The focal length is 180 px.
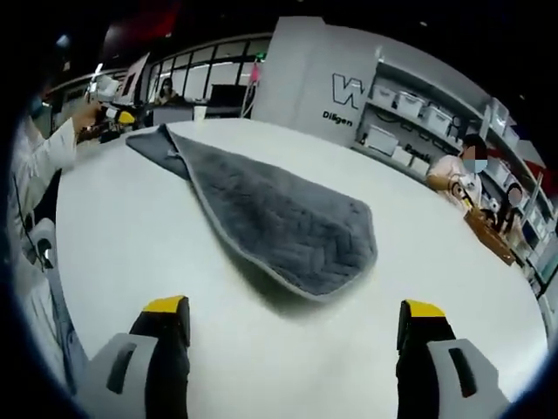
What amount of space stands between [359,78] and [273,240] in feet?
9.38

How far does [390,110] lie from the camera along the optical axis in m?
1.54

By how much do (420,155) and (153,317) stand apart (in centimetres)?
295.0

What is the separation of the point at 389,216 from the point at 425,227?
12.5cm

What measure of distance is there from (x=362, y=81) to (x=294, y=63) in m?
1.04

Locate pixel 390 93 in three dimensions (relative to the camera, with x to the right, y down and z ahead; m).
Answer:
(1.194, -1.447, 1.560)

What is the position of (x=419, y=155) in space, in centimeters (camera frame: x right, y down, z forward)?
(189.2, -88.4, 205.7)

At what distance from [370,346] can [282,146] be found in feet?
2.08

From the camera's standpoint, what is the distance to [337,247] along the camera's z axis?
0.20 metres

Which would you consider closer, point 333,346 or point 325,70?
point 333,346

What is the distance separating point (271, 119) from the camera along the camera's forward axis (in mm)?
2601

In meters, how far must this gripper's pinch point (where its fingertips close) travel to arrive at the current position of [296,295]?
0.04

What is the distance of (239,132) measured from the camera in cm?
70.8

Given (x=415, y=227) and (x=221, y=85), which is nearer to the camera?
(x=415, y=227)

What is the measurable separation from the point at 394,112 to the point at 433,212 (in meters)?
1.65

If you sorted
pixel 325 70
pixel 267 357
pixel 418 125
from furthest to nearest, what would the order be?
pixel 325 70
pixel 418 125
pixel 267 357

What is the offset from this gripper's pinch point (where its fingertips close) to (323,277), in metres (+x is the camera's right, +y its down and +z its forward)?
(0.023, 0.003, 0.042)

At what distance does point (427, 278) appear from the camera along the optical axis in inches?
8.49

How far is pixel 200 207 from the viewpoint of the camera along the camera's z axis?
0.23 meters

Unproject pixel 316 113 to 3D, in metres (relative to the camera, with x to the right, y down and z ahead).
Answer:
(0.417, -1.552, 2.446)

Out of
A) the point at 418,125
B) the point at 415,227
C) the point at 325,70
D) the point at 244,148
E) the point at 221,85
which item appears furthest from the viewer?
the point at 221,85

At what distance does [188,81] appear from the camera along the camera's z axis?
3451 mm

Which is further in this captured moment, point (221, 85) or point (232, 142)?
point (221, 85)

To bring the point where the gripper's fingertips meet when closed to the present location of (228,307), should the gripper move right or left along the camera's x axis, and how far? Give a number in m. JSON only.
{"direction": "left", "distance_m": 0.060}

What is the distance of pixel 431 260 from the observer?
0.840 feet

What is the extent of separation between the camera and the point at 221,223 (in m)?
0.20

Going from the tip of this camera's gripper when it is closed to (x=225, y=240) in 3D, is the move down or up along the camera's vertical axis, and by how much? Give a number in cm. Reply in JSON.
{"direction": "up", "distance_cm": 3.2}
